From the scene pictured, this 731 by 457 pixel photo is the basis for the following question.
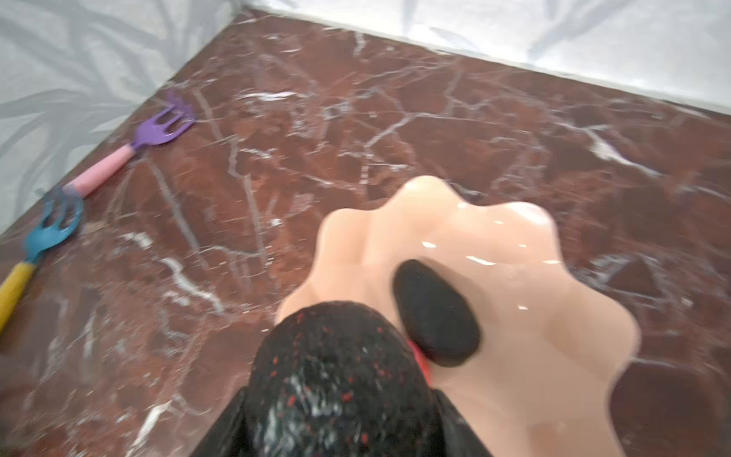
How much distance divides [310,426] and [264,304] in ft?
0.878

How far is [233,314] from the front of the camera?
0.305 meters

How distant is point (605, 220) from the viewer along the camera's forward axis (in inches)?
12.95

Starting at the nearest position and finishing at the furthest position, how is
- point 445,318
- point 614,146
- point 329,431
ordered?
point 329,431
point 445,318
point 614,146

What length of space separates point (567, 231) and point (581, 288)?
10.3 centimetres

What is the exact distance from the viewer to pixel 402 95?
0.439 metres

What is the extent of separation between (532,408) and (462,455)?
0.211 m

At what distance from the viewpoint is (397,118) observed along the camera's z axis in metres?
0.418

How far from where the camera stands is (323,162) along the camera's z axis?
39.3 centimetres

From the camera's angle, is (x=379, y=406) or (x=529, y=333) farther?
(x=529, y=333)

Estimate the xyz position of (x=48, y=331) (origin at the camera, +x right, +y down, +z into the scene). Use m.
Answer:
(-0.381, 0.115, 0.307)

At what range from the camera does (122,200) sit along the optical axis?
0.389 meters

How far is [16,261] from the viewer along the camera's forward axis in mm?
355

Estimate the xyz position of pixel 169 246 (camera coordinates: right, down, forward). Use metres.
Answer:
(-0.253, 0.022, 0.349)

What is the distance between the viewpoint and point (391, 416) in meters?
0.067

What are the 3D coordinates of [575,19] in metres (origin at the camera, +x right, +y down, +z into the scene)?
(0.268, -0.253, 0.412)

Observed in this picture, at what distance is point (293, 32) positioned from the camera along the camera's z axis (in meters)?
0.541

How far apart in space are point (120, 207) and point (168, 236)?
0.105 metres

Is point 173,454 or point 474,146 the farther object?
point 474,146

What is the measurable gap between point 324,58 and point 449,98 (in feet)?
0.732

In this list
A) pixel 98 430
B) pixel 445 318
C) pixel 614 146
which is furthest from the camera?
pixel 614 146

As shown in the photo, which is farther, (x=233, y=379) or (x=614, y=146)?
(x=614, y=146)

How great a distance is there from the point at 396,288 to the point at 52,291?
1.430 feet
